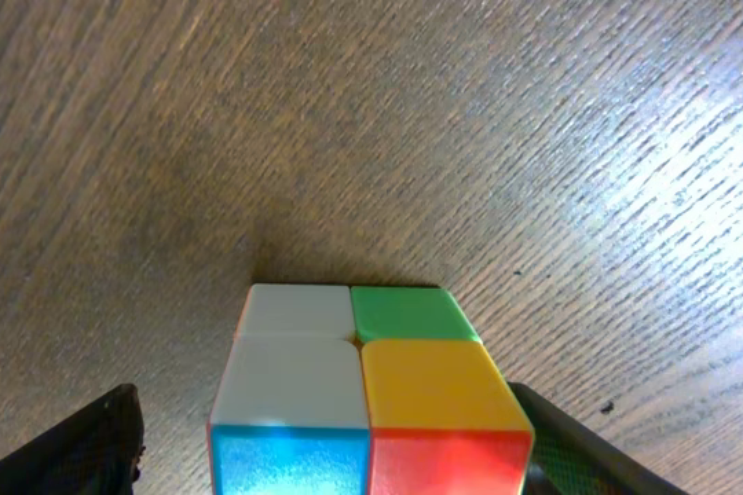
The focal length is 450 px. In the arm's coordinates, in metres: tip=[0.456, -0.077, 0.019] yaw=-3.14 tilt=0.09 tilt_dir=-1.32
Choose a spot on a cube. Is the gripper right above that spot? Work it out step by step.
Cube: at (399, 311)
Where the gripper would land: (310, 344)
Offset right in the picture ≈ 0.020 m
Offset up in the picture ≈ 0.017 m
Picture right, in the arm's axes = (cos(yaw), sin(yaw)) = (cos(-3.14), sin(-3.14)) = (-1.000, -0.002)
Picture up, in the arm's axes = (-sin(yaw), cos(yaw)) = (0.002, -1.000)
Move = offset right × picture right + offset up × picture up = 0.020 × (-1.000, -0.002) + 0.017 × (0.002, -1.000) = (-0.020, -0.017) m
Goal = tip + move = (0.456, -0.077) + (-0.020, -0.017) = (0.436, -0.094) m
Length of the move = √((-0.020)² + (-0.017)²) = 0.026 m
Lined up (within 0.02 m)? 0.026 ≥ 0.02, so no
